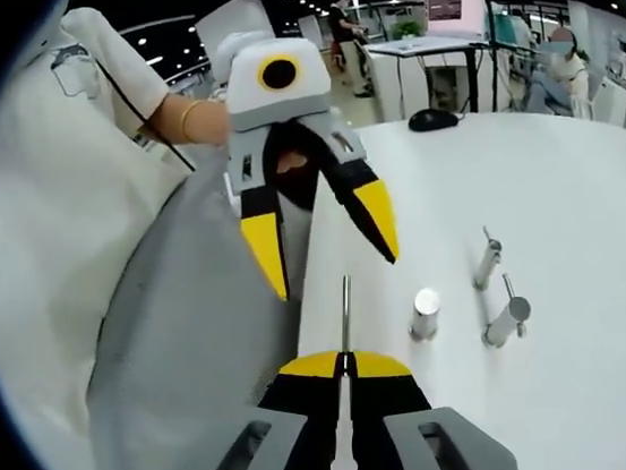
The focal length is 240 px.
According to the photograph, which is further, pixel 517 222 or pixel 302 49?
pixel 517 222

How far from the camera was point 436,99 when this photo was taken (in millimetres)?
1925

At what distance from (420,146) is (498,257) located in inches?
11.74

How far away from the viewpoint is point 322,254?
292 millimetres

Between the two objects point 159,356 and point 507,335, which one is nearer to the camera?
point 507,335

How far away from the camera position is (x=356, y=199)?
5.29 inches

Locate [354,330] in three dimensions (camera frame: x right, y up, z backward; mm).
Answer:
(39, -90, -212)

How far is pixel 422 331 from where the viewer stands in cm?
16.7

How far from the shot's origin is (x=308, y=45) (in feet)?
0.40

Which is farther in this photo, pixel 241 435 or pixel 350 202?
pixel 350 202

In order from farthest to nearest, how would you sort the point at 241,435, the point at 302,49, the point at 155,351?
1. the point at 155,351
2. the point at 302,49
3. the point at 241,435

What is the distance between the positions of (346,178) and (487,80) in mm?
2125

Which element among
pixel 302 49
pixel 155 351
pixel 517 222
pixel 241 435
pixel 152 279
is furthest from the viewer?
pixel 517 222

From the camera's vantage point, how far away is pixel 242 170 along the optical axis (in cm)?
14.8

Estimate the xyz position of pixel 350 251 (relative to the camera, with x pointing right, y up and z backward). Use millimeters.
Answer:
(44, -20, -278)

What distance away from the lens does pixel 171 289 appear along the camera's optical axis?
200mm

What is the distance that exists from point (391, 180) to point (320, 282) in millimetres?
190

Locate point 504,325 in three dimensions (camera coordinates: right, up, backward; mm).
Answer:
(135, -64, -122)

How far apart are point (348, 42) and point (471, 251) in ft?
11.91

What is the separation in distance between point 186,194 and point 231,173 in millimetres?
132

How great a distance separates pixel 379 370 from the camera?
0.264ft

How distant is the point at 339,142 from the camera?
15.7 centimetres

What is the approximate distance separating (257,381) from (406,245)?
0.751ft
